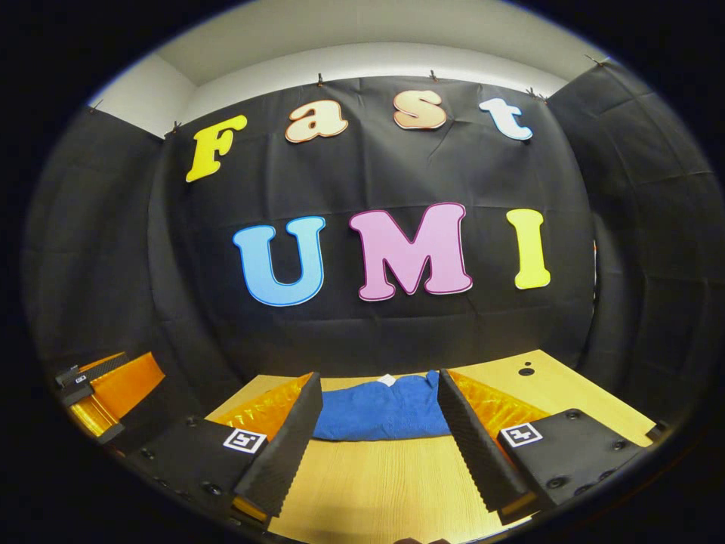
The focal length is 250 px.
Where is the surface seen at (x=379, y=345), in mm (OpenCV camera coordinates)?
(56, 279, 776)

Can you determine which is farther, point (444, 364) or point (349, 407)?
point (444, 364)

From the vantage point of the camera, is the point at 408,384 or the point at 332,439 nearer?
the point at 332,439

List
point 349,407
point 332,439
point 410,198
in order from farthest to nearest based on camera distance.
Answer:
point 410,198
point 349,407
point 332,439

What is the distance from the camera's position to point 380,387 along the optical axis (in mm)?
704

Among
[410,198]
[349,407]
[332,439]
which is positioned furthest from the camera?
[410,198]

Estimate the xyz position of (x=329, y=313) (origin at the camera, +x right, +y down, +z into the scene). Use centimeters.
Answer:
(-10.7, 15.1, 77.2)

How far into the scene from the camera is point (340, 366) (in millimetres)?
799

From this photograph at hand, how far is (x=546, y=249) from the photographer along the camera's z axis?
68.7cm

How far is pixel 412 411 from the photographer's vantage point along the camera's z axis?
1.818 ft

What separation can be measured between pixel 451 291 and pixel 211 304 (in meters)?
0.871

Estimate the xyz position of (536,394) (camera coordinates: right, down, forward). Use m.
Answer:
(0.497, 0.397, 0.474)

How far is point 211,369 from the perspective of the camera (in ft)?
2.515

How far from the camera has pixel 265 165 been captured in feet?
2.439

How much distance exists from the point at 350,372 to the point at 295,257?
1.614 ft

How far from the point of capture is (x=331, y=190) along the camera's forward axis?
0.737 meters

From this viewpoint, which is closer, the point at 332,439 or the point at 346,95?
the point at 332,439

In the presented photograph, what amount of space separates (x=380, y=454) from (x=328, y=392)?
0.353 meters

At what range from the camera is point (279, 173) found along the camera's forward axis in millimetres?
744

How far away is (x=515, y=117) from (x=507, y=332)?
3.200ft

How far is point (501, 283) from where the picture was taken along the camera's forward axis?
71.5 centimetres

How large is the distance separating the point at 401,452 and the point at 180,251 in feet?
3.454

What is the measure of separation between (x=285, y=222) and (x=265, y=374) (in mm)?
657
